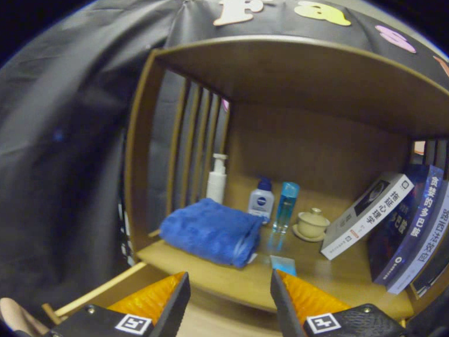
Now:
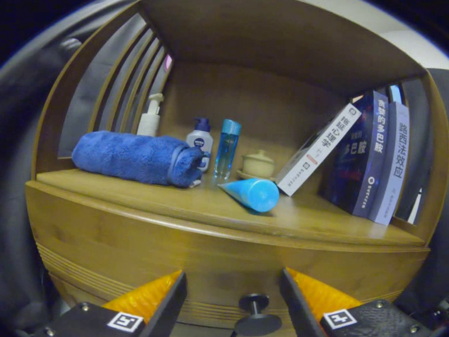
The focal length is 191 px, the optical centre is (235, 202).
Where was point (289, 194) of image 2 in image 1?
[329, 259]
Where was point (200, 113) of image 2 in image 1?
[263, 160]
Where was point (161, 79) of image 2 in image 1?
[221, 131]
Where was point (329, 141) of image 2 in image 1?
[374, 218]
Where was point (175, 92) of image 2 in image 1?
[238, 138]
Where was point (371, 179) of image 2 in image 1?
[398, 258]
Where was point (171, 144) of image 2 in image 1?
[234, 239]
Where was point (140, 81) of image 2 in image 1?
[202, 140]
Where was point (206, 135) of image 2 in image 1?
[268, 194]
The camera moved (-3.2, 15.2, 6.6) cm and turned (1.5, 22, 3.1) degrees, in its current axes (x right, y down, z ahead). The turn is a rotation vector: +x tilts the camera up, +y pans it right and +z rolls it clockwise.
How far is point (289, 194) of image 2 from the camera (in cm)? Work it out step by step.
In image 1: (329, 259)
Lens distortion: too large to triangulate
Depth ≈ 32.4 cm
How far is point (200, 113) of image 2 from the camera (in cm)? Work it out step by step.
In image 1: (263, 160)
Lens distortion: too large to triangulate
Depth ≈ 42.9 cm
